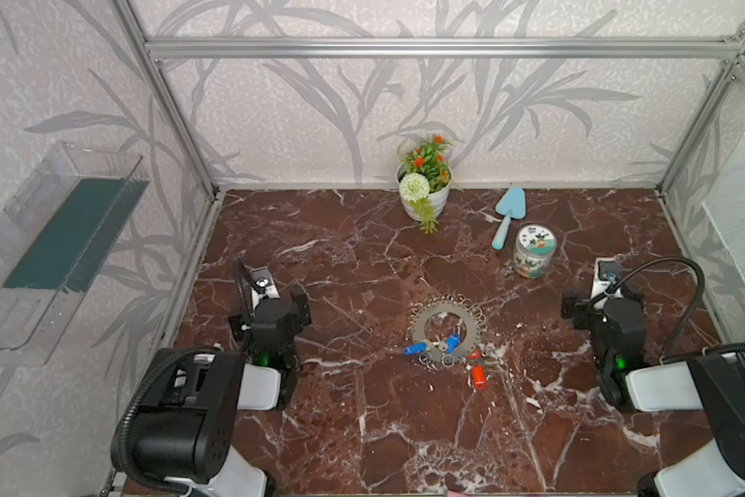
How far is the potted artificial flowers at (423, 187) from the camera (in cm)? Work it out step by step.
Endpoints: (423, 142), (423, 232)
Real size ≈ 20.5 cm
Size in the image = 232 − 142 = 90 px
Focal length ≈ 480 px
Depth = focal length × real size ÷ size in the image = 480 × 20.5 ÷ 90 = 109.3 cm
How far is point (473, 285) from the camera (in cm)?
105.2
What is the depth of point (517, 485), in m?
0.795
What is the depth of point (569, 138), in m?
1.190
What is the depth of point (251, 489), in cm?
62.5
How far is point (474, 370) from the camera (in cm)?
92.2
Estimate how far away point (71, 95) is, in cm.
79.8
